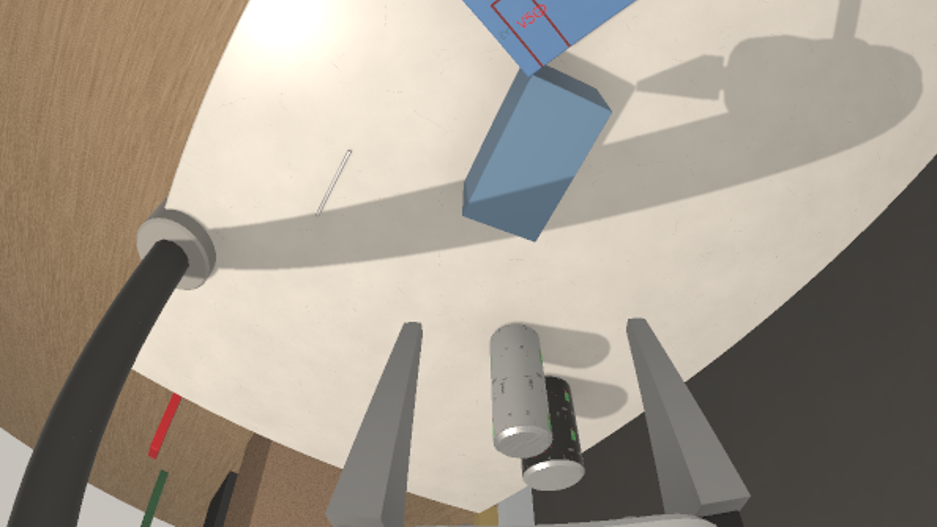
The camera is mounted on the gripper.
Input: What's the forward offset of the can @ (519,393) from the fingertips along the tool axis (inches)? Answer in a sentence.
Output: To be level with the can @ (519,393), the gripper must still advance 6.4 inches.
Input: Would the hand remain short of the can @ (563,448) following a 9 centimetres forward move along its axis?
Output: yes
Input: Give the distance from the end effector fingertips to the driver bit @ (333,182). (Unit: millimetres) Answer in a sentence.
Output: The Euclidean distance from the gripper fingertips to the driver bit @ (333,182) is 288 millimetres.
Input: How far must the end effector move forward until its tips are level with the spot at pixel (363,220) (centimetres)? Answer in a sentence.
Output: The approach depth from the fingertips to the spot at pixel (363,220) is about 24.6 centimetres.
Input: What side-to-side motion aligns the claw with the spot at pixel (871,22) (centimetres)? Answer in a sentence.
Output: The left-right offset of the spot at pixel (871,22) with respect to the end effector is 32.8 centimetres right.
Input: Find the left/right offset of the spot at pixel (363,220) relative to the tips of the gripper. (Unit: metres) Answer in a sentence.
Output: I need to move sideways to line up with the spot at pixel (363,220), and the move is 0.129 metres left.
